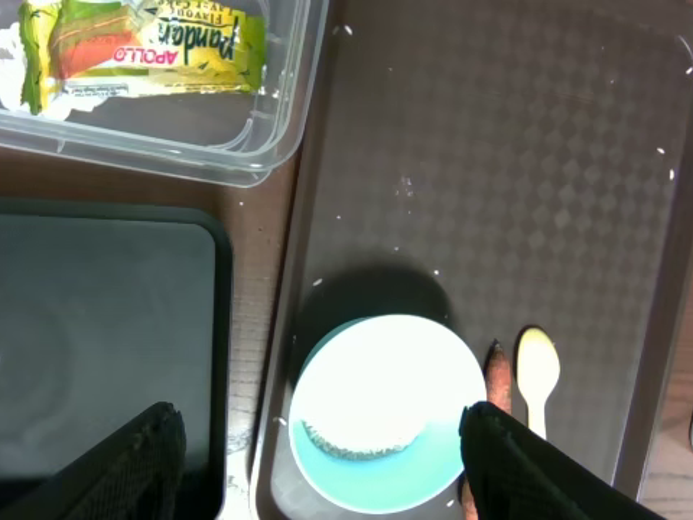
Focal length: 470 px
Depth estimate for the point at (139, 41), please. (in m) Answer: 0.238 m
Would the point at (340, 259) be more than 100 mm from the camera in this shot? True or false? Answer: True
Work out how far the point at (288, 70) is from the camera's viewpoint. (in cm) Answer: 28.1 cm
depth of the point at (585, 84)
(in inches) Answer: 13.3 in
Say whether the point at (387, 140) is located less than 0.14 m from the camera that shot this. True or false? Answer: False
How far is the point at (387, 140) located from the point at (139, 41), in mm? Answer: 155 mm
